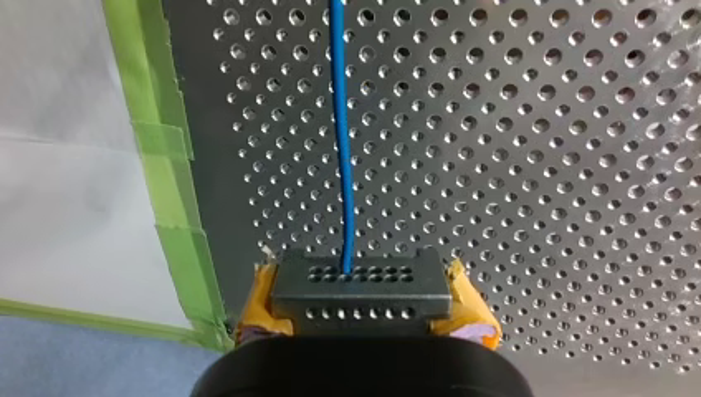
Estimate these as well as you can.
Input: the camera and the grey connector at 362,285 less than 30cm apart?
(1) No
(2) Yes
Output: 2
Input: Give me the range from the camera to the perforated table at 536,166.
(1) 19.5cm
(2) 12.6cm
(3) 30.3cm
Output: 3
Input: Please tell me the depth of the spot at pixel 70,379 as seen from the camera.
(1) 99.9cm
(2) 57.0cm
Output: 2
Input: distance the spot at pixel 243,161 and the perforated table at 536,166
(1) 19.3cm
(2) 36.9cm
Output: 1
Input: Find the real distance, not the image one, between the grey connector at 362,285 and the spot at pixel 70,379.
(1) 34.7cm
(2) 58.6cm
(3) 98.9cm
(4) 20.5cm
Output: 2
Input: Distance from camera: which is greater, the spot at pixel 85,202 or the spot at pixel 243,161?
(1) the spot at pixel 85,202
(2) the spot at pixel 243,161
Output: 1
Input: How far away does the spot at pixel 293,20 sit from the point where this was shot?
(1) 18.6cm
(2) 28.4cm
Output: 2
Input: Which would the camera see as farther away: the spot at pixel 129,111 or the spot at pixel 220,341?
(1) the spot at pixel 220,341
(2) the spot at pixel 129,111
Output: 1
